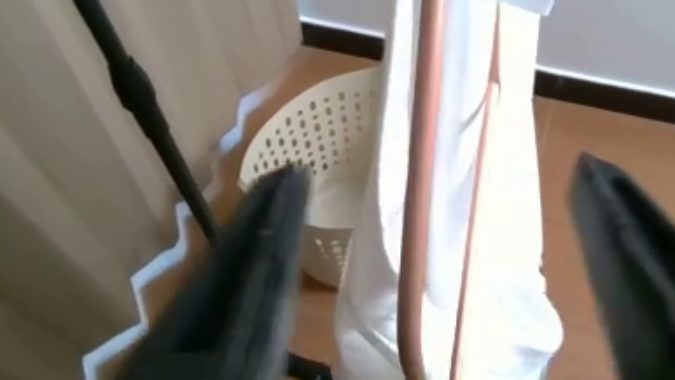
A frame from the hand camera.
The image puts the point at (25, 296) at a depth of 102.0 centimetres.
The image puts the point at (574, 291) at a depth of 118.9 centimetres.
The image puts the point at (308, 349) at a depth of 120.3 centimetres.
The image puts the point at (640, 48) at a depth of 127.9 centimetres.
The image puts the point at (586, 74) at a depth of 140.5 centimetres.
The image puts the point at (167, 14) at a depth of 114.8 centimetres.
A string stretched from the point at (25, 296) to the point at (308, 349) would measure 53.0 centimetres.
